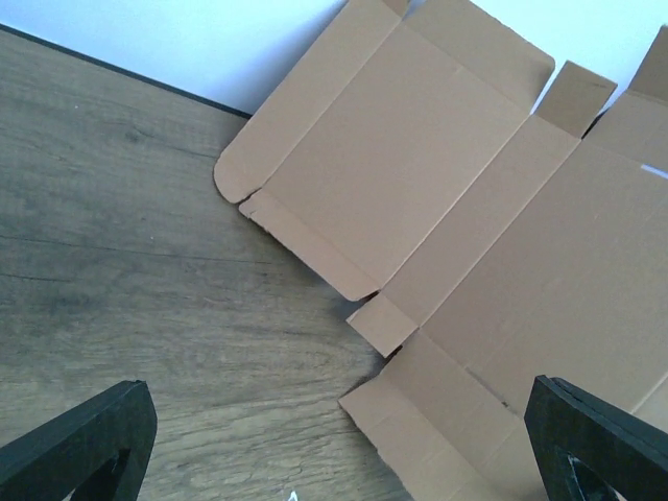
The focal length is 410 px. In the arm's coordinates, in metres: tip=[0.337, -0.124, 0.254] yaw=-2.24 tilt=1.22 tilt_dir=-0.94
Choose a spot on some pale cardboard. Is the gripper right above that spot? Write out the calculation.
Pale cardboard: pixel (398, 162)
Going straight down, the gripper lands: below the image
Offset right in the image ~ 0.163 m
Offset up in the image ~ 0.336 m
Image right, in the arm's axes = (cos(yaw), sin(yaw)) = (cos(-2.24), sin(-2.24)) = (-0.620, -0.784)
Image up, in the arm's axes = (-sin(yaw), cos(yaw)) = (0.784, -0.620)
Move = offset right * image right + offset up * image up = 0.163 * (-0.620, -0.784) + 0.336 * (0.784, -0.620) = (0.162, -0.336) m
Target = tip + move = (0.337, -0.124) + (0.162, -0.336) = (0.499, -0.460) m
Length of the move = sqrt(0.162**2 + (-0.336)**2) = 0.373 m
Lined up (within 0.02 m)? 0.373 >= 0.02, so no
